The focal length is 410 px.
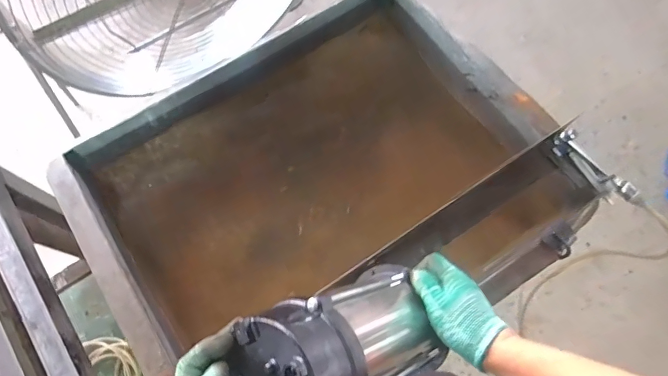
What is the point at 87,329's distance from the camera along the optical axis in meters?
1.245

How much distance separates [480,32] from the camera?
198.0cm

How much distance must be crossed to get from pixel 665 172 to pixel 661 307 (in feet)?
1.671

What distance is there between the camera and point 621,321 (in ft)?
4.627

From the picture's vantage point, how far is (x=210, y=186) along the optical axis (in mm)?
791

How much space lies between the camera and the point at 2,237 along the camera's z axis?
0.571 metres

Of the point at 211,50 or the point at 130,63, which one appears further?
the point at 211,50

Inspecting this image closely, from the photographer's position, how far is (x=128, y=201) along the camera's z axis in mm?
719

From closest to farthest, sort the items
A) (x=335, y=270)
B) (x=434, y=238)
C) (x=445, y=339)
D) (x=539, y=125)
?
(x=445, y=339)
(x=434, y=238)
(x=539, y=125)
(x=335, y=270)

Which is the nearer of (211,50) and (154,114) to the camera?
(154,114)

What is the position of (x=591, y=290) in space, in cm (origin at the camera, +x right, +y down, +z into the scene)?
(84.1, 34.4, 145.3)

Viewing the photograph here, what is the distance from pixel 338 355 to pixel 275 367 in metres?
0.055

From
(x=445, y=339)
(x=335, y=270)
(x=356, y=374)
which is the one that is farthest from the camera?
(x=335, y=270)

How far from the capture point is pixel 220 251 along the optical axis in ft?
2.580

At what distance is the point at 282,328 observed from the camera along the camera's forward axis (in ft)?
1.119

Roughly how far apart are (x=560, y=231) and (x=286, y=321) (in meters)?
0.492

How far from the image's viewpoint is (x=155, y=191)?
747 mm

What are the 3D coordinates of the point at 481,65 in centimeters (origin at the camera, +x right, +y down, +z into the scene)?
(25.4, -21.6, 76.7)

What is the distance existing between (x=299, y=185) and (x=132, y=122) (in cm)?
34.4

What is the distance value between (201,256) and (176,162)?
0.193m

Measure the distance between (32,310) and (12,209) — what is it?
0.186m

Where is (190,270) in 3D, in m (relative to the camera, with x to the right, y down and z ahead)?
(-0.283, 0.162, 0.756)

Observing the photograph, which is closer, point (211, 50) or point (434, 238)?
point (434, 238)
